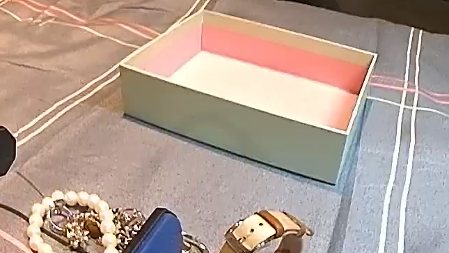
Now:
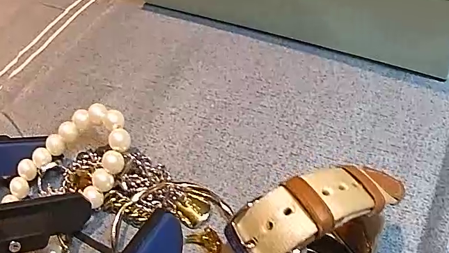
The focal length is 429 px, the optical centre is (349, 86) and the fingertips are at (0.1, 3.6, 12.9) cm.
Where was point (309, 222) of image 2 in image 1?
[272, 230]
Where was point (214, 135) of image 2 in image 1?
[189, 206]
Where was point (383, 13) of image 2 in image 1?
[294, 140]
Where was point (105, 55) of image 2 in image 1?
[99, 146]
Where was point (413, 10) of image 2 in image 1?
[314, 139]
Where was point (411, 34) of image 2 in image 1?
[312, 154]
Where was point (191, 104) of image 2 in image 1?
[170, 186]
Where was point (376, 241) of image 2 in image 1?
out of view
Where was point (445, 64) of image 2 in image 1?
[334, 175]
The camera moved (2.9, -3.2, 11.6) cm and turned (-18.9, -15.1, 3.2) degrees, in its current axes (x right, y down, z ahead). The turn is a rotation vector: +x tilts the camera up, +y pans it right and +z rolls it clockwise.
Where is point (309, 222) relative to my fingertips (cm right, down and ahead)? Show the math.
Match in image 1: (272, 230)
Lens distortion: small
With the camera's turn undone = (272, 230) rotated by (18.9, 15.1, -3.2) degrees = (392, 83)
Parallax in y = 83 - 222 = -139 px
Pixels from centre = 83 - 86 = -3 px
Depth = (focal length * move down - pixels from centre * move ahead) / parallax = (429 * (-3.2) - (-3) * 11.6) / (-139) = (-1372.8 - (-34.8)) / (-139) = -1338 / (-139) = 9.6 cm
Right of the camera: about -1.0 cm
Down from the camera: about 3.2 cm
From the fingertips = (right, down, depth) - fingertips = (-1.0, 3.2, 9.6) - (0.1, 3.6, 12.9) = (-1.1, -0.4, -3.3) cm
Between the fingers? maybe
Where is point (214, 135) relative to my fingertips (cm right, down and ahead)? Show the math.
Match in image 1: (189, 206)
Lens distortion: too large to triangulate
Depth by eye: about 18.5 cm
Right of the camera: about -6.1 cm
Down from the camera: about 2.2 cm
From the fingertips = (right, down, depth) - fingertips = (-6.1, 2.2, 18.5) - (0.1, 3.6, 12.9) = (-6.2, -1.4, 5.6) cm
Between the fingers? no
